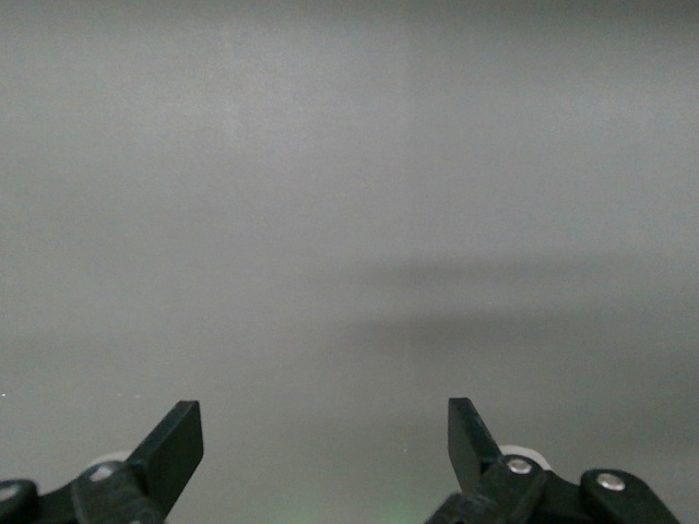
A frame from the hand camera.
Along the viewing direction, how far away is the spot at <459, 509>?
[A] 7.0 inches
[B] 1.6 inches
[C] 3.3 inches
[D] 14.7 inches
[C] 3.3 inches
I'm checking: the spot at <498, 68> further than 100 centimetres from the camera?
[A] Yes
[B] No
[B] No
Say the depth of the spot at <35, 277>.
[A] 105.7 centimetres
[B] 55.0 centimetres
[B] 55.0 centimetres
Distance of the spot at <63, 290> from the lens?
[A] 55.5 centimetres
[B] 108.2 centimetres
[A] 55.5 centimetres
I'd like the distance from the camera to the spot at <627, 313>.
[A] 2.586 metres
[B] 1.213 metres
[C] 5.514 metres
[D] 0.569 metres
[D] 0.569 metres
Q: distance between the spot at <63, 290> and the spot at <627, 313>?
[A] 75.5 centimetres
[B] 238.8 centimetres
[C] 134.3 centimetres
[A] 75.5 centimetres
